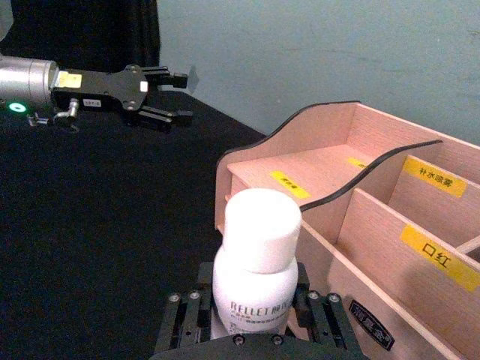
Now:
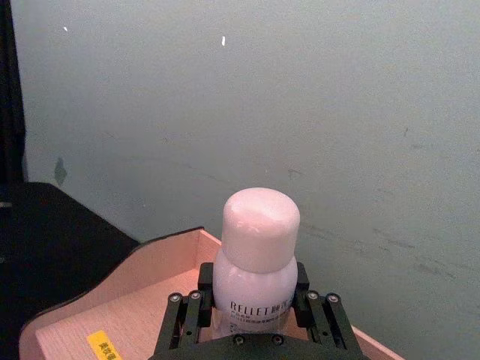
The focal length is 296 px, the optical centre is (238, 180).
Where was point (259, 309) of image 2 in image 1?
moved
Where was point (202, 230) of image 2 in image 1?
[358, 103]
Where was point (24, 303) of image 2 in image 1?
[191, 168]
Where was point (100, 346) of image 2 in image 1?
[282, 179]
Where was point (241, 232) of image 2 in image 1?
moved
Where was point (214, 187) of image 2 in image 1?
[364, 69]
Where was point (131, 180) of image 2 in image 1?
[266, 75]
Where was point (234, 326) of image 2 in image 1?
moved
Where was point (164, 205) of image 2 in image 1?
[301, 97]
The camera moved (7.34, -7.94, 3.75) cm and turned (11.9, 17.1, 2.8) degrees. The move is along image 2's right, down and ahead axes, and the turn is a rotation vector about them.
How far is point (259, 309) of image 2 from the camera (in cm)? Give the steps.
Match in image 1: it moved, so can't triangulate
Estimated depth ≈ 12.8 cm
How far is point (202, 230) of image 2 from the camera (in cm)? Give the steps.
Match in image 1: (358, 103)
Lens distortion: small
Without the rotation = (358, 103) rotated by (-11.9, -17.1, -2.8) degrees = (259, 166)
Disparity in y = 166 - 230 = -64 px
Pixels from centre = 166 - 180 = -14 px
Depth = (focal length · move down - pixels from centre · move ahead) / disparity = (296 · (-7.94) - (-14) · 3.75) / (-64) = (-2350.24 - (-52.5)) / (-64) = -2297.74 / (-64) = 35.9 cm
